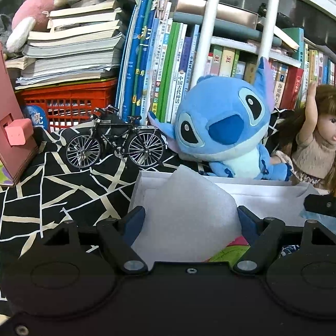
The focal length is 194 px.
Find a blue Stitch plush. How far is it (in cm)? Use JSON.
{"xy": [226, 131], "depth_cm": 24.2}
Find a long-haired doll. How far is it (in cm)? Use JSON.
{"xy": [325, 144], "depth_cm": 30.2}
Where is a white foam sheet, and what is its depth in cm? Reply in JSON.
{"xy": [188, 211], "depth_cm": 13.4}
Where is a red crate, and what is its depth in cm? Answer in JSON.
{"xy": [69, 103], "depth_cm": 29.0}
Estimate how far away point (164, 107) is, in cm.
34.7
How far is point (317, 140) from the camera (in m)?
0.311
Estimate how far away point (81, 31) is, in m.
0.222
